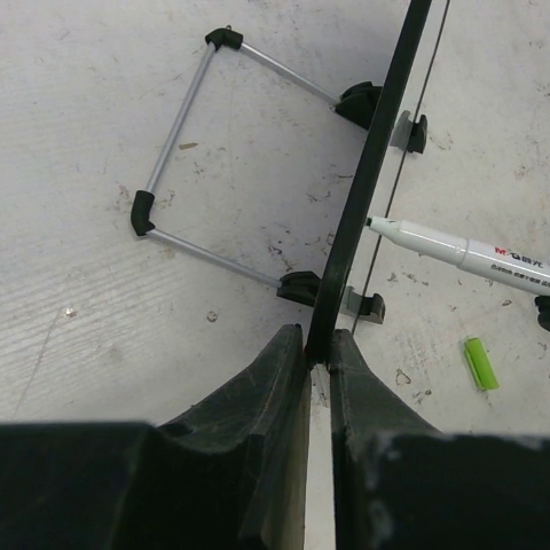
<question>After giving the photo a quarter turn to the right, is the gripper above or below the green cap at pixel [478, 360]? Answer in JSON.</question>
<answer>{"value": "above"}</answer>
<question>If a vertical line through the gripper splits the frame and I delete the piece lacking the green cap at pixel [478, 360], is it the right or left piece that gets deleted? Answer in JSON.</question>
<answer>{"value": "left"}</answer>
